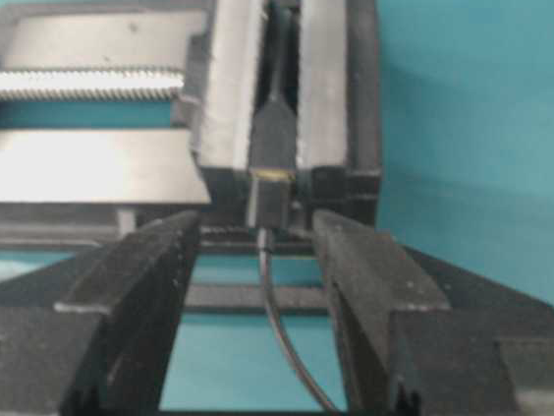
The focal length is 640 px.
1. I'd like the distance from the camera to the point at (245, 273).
About 9.2 in.
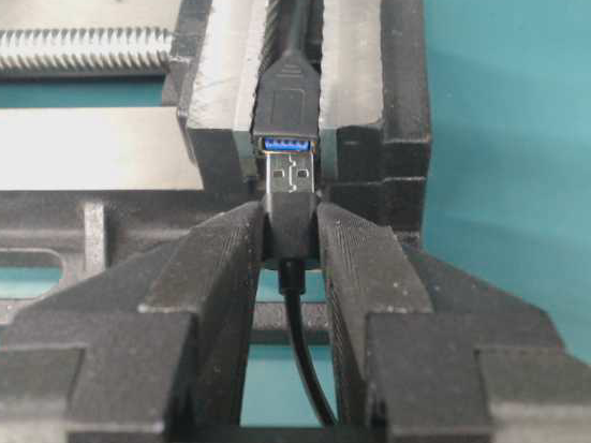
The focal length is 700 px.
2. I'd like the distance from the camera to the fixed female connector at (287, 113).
About 6.8 in.
